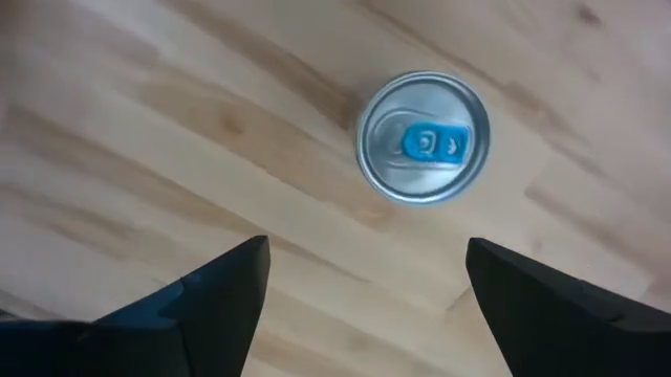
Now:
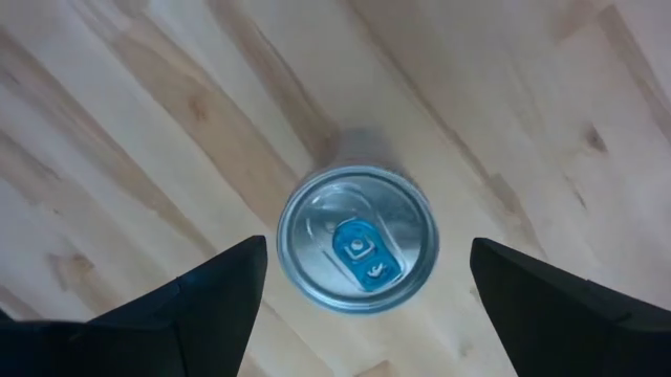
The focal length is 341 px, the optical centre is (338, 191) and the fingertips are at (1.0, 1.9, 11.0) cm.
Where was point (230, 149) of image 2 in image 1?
[272, 149]
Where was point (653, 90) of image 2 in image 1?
out of view
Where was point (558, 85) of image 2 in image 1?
out of view
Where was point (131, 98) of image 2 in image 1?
[174, 139]
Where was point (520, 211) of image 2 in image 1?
[542, 104]
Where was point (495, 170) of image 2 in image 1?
[508, 78]
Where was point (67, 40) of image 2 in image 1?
[102, 109]
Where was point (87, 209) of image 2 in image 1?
[170, 249]
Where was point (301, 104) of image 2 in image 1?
[317, 84]
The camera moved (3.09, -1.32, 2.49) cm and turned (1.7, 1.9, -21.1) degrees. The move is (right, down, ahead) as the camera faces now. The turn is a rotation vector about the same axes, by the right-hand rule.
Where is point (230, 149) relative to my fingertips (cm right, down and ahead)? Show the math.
Match in image 1: (272, 149)
Lens distortion: small
Corrected for the turn = (272, 149) rotated by (-1.7, -1.9, 21.1) degrees = (279, 136)
Disparity in x = 279 - 230 = 49 px
Pixels from centre = 279 - 338 = -59 px
Depth = (focal length · move right - pixels from centre · move ahead) / disparity = (341 · 3.09 - (-59) · 2.49) / 49 = (1053.69 - (-146.91)) / 49 = 1200.6 / 49 = 24.5 cm
Right of the camera = (x - centre x) · depth / focal length = (230 - 338) · 24.5 / 341 = -7.8 cm
Down from the camera = (y - centre y) · depth / focal length = (149 - 191) · 24.5 / 341 = -3.0 cm
Offset = (right, down, depth) - fingertips = (-7.8, -3.0, 24.5) - (1.0, 1.9, 11.0) = (-8.8, -4.9, 13.5) cm
If I closed now, would that point be between the fingertips? no
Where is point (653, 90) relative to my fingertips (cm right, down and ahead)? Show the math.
Match in image 1: out of view, so can't triangulate
Depth ≈ 21.4 cm
Right of the camera ≈ 20.1 cm
Down from the camera ≈ -6.5 cm
Offset = (right, down, depth) - fingertips = (20.1, -6.5, 21.4) - (1.0, 1.9, 11.0) = (19.1, -8.4, 10.4) cm
If I closed now, would that point be between the fingertips? no
